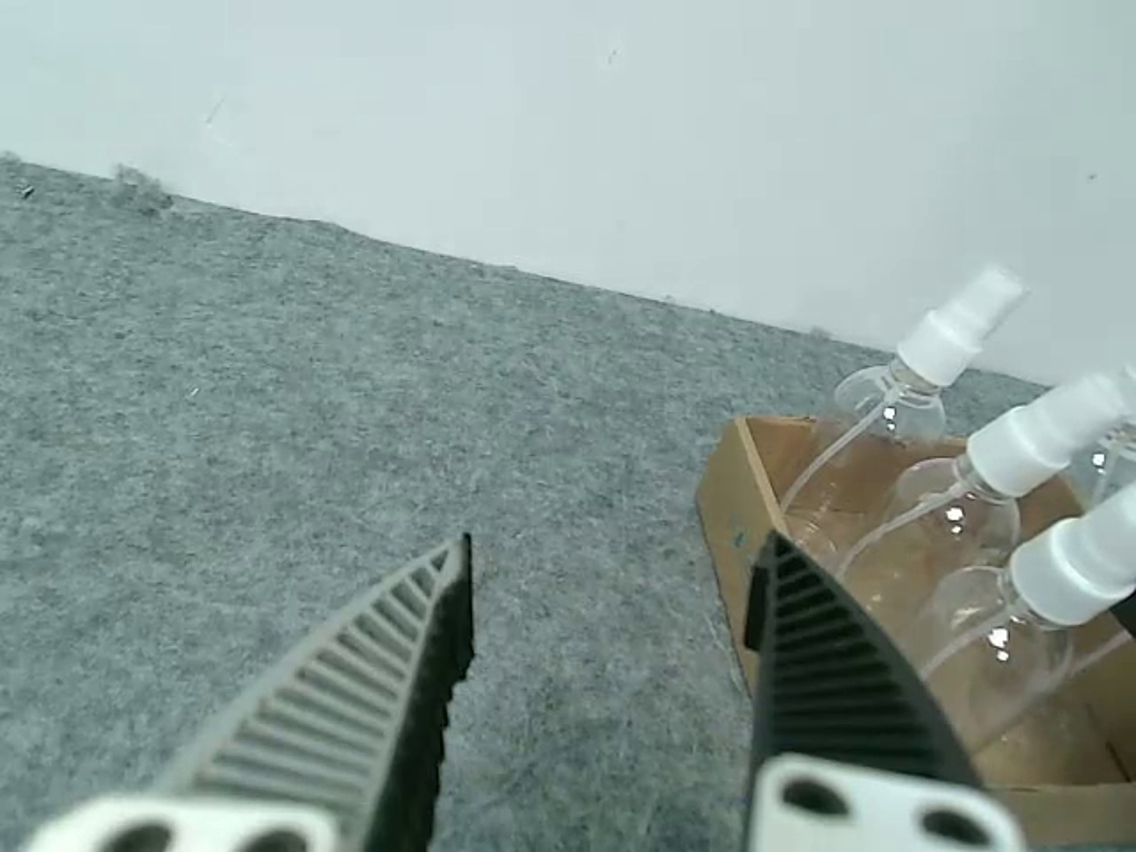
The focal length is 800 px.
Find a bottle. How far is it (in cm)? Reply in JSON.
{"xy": [884, 403], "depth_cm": 32.6}
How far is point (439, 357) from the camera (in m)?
0.41
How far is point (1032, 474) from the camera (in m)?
0.26
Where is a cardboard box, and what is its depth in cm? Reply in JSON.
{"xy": [1062, 767], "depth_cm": 33.3}
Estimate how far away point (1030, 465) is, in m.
0.26
